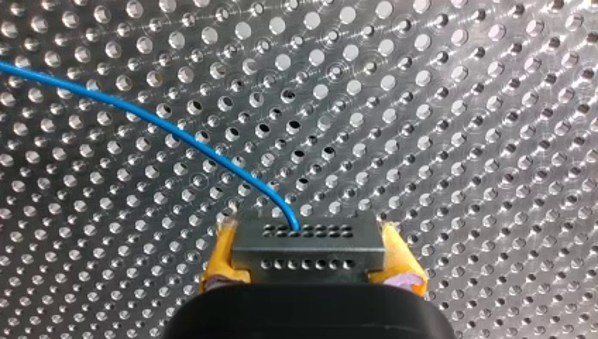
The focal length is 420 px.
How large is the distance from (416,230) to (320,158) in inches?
3.34

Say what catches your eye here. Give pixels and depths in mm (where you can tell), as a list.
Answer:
- connector (306, 233): 129 mm
- blue cable (157, 120)

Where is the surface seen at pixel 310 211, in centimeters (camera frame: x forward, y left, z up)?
(29.2, -0.7, -2.0)

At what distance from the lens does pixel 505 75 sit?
9.67 inches

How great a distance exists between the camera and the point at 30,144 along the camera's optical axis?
28.6 centimetres

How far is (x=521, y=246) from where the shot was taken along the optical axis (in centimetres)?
29.3

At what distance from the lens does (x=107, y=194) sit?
298 millimetres

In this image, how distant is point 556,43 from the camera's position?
0.775ft

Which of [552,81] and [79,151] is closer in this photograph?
[552,81]

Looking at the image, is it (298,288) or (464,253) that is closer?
(298,288)

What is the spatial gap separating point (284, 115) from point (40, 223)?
0.660ft

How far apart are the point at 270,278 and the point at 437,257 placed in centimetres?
20.7

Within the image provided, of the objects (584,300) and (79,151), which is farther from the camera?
(584,300)

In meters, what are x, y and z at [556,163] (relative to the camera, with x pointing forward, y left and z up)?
(0.266, -0.159, 0.011)

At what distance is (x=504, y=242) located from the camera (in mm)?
292

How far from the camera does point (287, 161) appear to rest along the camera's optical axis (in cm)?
27.9

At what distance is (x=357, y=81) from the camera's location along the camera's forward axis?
0.830 ft

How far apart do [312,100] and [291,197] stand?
0.225ft
